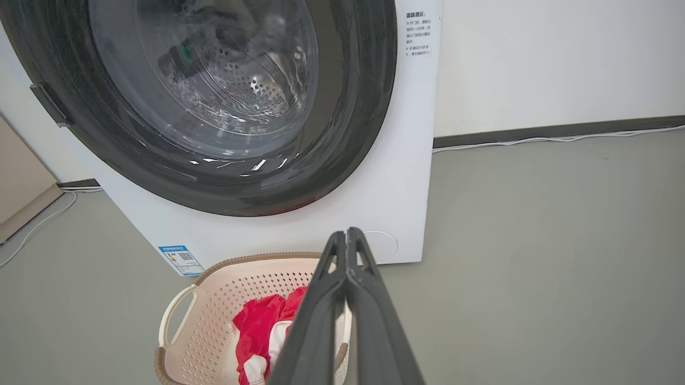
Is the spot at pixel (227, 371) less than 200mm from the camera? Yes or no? No
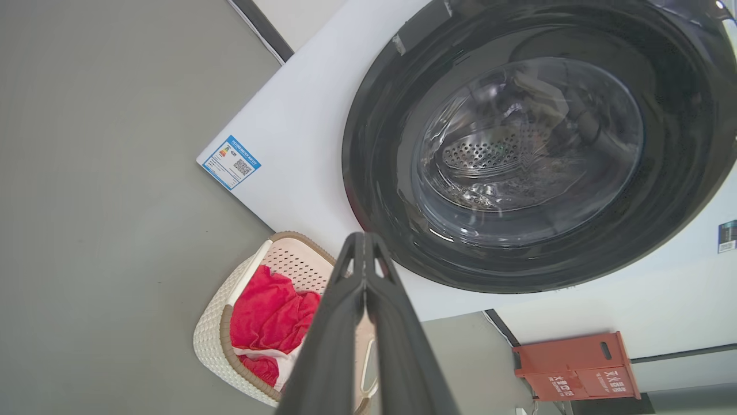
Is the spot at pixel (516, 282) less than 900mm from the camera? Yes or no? Yes
